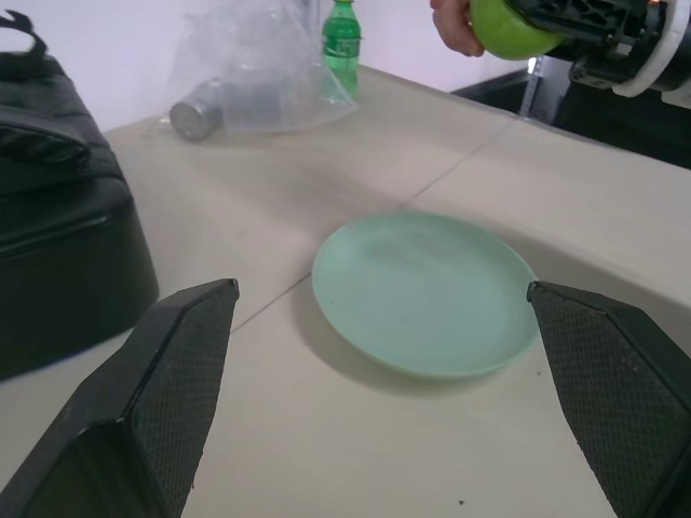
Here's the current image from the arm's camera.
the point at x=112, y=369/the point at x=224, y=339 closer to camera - The point at x=112, y=369
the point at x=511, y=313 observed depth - 0.352 meters
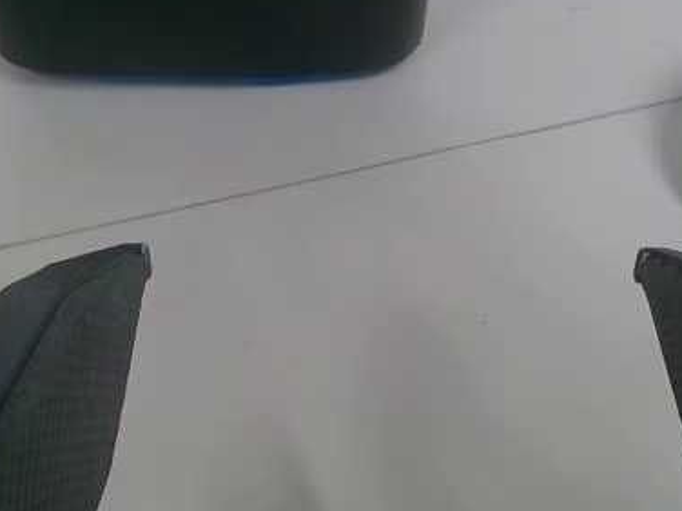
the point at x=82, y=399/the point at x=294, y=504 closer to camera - The point at x=82, y=399
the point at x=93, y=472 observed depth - 0.080 meters
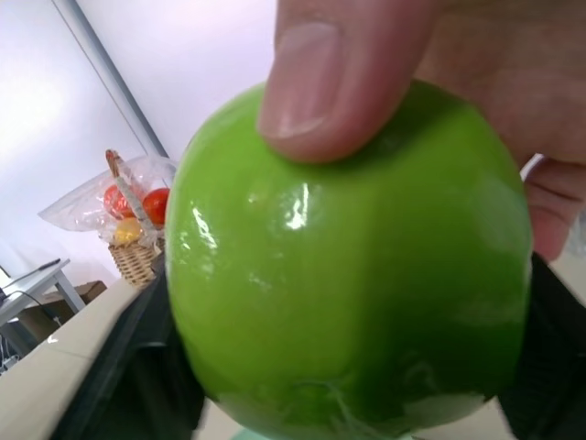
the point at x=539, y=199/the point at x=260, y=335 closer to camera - The point at x=260, y=335
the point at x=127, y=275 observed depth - 0.642 meters
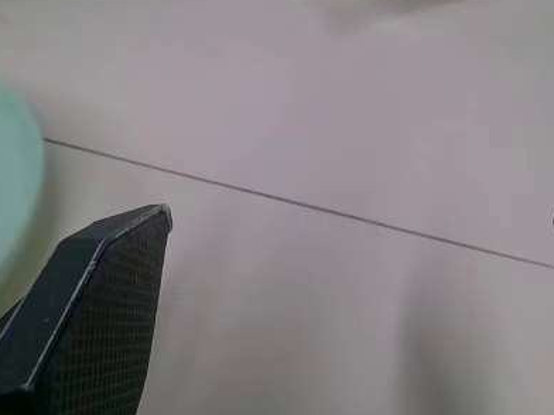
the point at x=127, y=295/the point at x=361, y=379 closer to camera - The point at x=127, y=295
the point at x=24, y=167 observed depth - 0.193 meters
